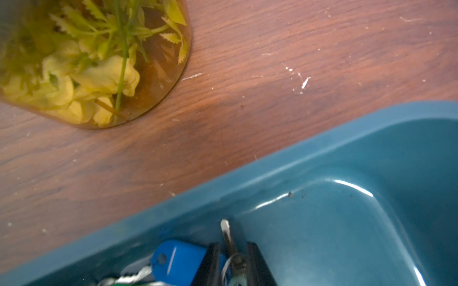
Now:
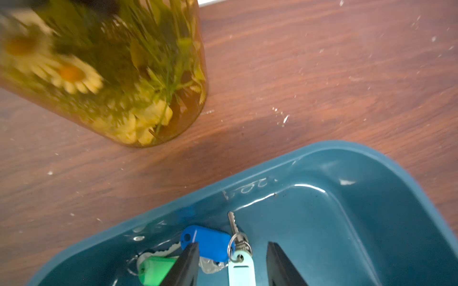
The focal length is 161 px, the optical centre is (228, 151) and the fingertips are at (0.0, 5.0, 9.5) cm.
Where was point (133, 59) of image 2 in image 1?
out of view
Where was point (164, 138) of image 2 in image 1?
[130, 115]
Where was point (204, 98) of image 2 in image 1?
[185, 54]
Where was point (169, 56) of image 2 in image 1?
out of view
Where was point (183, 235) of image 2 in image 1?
[156, 255]
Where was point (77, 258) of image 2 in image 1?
out of view
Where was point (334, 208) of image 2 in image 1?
[378, 213]
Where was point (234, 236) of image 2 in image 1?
[231, 259]
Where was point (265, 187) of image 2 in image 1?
[276, 186]
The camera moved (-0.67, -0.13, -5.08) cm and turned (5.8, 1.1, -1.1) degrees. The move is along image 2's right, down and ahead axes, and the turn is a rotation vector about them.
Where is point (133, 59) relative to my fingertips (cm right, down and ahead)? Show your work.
Same point in image 1: out of view, so can't triangulate
Depth by eye ≈ 9.2 cm
Right of the camera ≈ -5.5 cm
Down from the camera ≈ -4.9 cm
Offset = (right, down, depth) − fingertips = (-5.5, -4.9, 9.2) − (0.0, 5.0, 9.5) = (-5.5, -9.9, -0.3) cm
Between the fingers? no
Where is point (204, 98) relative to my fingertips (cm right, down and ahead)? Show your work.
Same point in image 1: (185, 54)
Lens distortion: small
With the camera's turn undone = (185, 54) rotated by (-5.8, -1.1, 1.1) degrees = (186, 74)
Shift in y = 74 − 98 = -24 px
Pixels from centre = 74 − 151 = -77 px
Depth = (focal length × move down − pixels from centre × move ahead) ÷ shift = (161 × (-0.13) − (-77) × (-5.08)) ÷ (-24) = (-20.93 − 391.16) ÷ (-24) = -412.09 ÷ (-24) = 17.2 cm
Right of the camera ≈ -2.7 cm
Down from the camera ≈ -5.3 cm
Offset = (right, down, depth) − fingertips = (-2.7, -5.3, 17.2) − (0.0, 5.0, 9.5) = (-2.7, -10.3, 7.7) cm
Between the fingers? no
